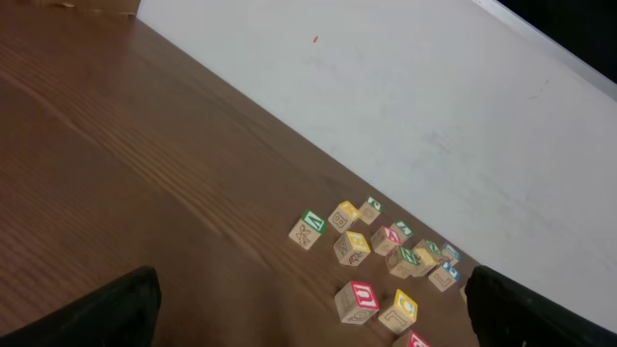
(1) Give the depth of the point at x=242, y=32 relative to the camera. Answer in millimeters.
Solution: Around 590 mm
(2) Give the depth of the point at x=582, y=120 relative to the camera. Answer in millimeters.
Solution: Around 492 mm
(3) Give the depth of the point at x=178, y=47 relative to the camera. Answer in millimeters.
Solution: Around 643 mm
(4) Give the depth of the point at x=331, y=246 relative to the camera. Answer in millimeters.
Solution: Around 409 mm
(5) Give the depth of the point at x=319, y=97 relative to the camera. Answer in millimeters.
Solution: Around 593 mm
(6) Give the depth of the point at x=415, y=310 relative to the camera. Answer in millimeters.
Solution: Around 347 mm
